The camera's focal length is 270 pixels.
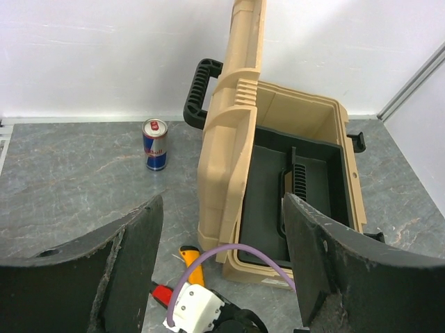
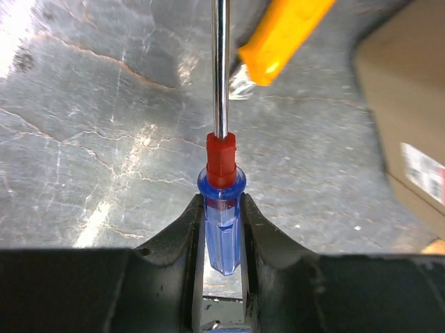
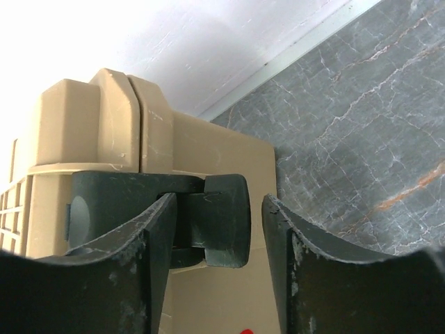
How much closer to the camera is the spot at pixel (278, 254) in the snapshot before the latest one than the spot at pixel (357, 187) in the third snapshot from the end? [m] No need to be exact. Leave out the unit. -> 0.46
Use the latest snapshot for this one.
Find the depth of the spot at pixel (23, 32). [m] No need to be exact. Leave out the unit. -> 0.25
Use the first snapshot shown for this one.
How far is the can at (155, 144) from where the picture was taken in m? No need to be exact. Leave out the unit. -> 0.58
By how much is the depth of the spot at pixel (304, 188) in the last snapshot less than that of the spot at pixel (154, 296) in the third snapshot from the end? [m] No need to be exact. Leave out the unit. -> 0.22
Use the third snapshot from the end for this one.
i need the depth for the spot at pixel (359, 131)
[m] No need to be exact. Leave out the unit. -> 0.90
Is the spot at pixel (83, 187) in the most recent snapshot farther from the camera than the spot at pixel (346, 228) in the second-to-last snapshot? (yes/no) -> no
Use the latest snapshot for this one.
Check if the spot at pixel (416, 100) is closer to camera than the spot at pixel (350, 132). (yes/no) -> yes
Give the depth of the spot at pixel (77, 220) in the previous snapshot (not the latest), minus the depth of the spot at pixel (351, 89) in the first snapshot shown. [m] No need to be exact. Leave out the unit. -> -0.66
